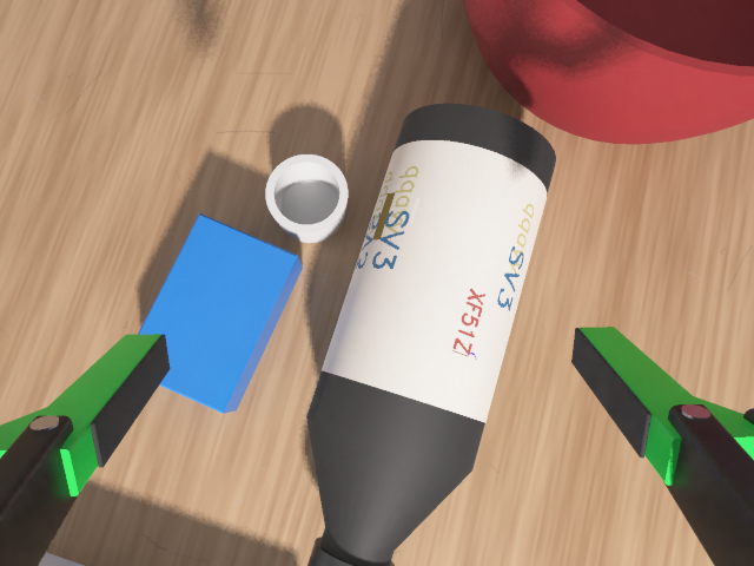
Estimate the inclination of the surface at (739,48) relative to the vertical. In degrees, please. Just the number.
90
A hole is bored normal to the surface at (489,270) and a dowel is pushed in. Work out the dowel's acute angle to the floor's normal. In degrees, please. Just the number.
25
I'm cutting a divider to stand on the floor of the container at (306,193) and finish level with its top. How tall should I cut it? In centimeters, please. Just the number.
1.7
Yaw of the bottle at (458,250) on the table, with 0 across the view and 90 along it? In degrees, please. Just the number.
73
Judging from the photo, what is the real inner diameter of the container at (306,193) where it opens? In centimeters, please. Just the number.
2.7
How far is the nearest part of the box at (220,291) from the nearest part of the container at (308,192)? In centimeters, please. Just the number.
0.9
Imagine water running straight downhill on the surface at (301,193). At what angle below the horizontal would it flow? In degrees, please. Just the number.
0
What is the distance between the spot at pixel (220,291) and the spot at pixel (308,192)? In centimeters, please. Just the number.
6.1
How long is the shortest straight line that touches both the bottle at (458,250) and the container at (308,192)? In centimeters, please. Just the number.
1.3
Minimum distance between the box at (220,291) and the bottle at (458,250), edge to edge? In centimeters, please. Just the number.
2.4
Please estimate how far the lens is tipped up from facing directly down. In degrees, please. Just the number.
10
